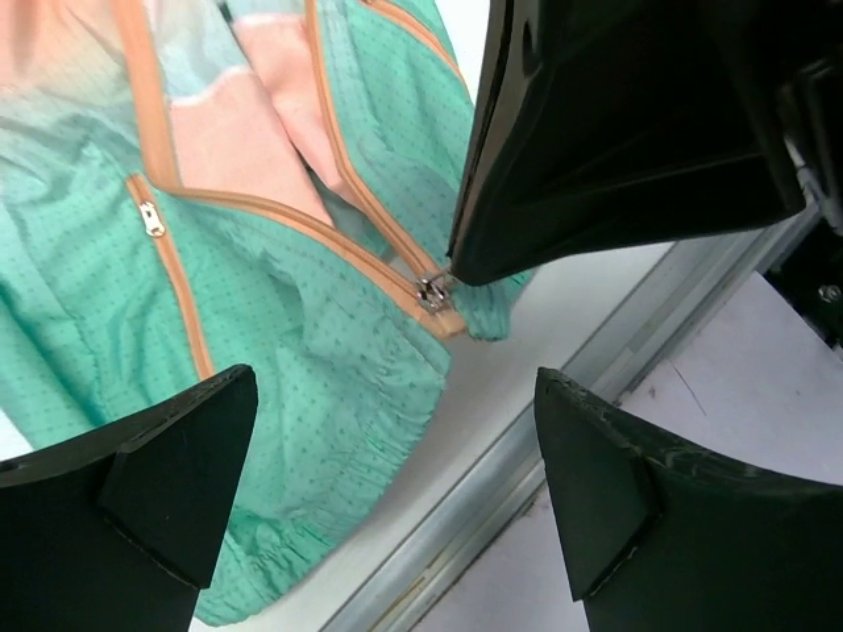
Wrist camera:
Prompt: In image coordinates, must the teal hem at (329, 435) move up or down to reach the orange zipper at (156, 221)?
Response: Up.

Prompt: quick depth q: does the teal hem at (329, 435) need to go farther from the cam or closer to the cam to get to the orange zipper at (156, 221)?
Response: Farther.

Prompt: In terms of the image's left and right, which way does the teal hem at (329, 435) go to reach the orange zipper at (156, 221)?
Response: Left.

